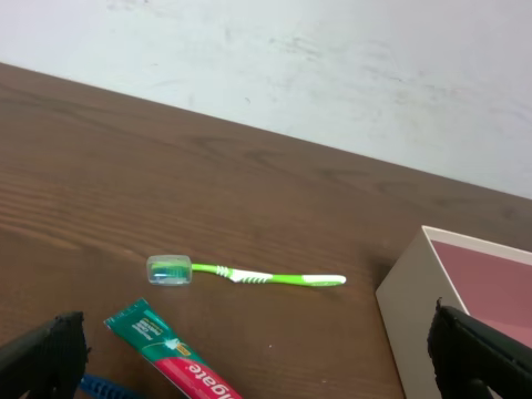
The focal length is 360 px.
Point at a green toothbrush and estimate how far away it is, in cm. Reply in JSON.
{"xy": [171, 267], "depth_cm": 30.7}
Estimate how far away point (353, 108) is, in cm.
59.6
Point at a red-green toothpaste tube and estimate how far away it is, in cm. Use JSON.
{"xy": [135, 323], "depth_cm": 25.8}
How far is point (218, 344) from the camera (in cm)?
27.5
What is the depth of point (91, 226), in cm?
33.7
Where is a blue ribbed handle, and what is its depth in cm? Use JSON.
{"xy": [94, 381], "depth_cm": 22.5}
